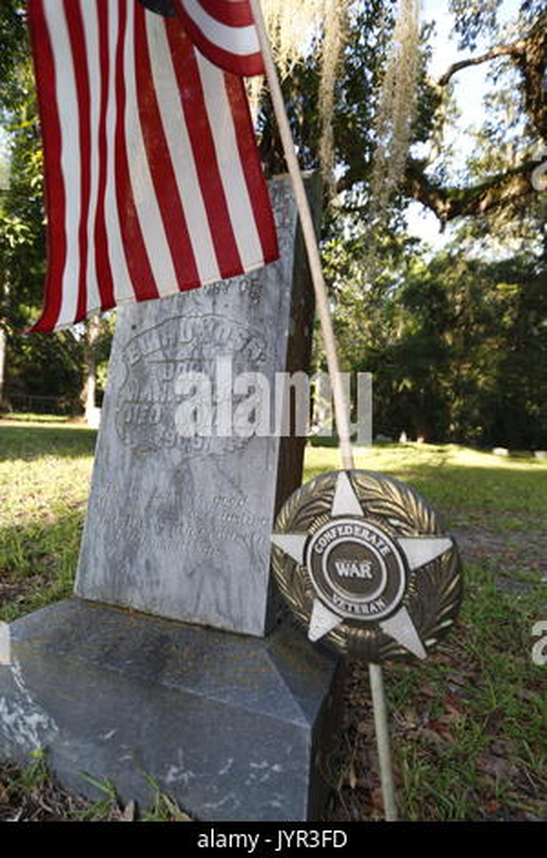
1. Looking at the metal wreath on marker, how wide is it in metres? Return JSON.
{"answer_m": 0.130}
